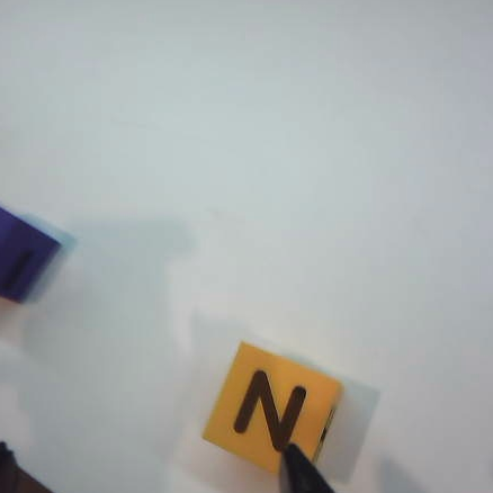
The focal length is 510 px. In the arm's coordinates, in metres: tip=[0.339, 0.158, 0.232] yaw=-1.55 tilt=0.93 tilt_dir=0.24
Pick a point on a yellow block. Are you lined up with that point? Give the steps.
Yellow block: pixel (272, 408)
Going straight down, the gripper lands at: (270, 459)
Offset right in the image ≈ 0.001 m
Offset up in the image ≈ 0.022 m
Image right, in the arm's axes = (cos(yaw), sin(yaw)) = (cos(-1.55), sin(-1.55)) = (0.021, -1.000)
Image up, in the arm's axes = (-sin(yaw), cos(yaw)) = (1.000, 0.021)
Move = offset right · image right + offset up · image up = 0.001 · (0.021, -1.000) + 0.022 · (1.000, 0.021) = (0.022, -0.001) m
Goal = tip + move = (0.339, 0.158) + (0.022, -0.001) = (0.361, 0.157) m
Distance to move = √(0.022² + (-0.001)²) = 0.022 m
Lined up (within 0.02 m)? 0.022 ≥ 0.02, so no
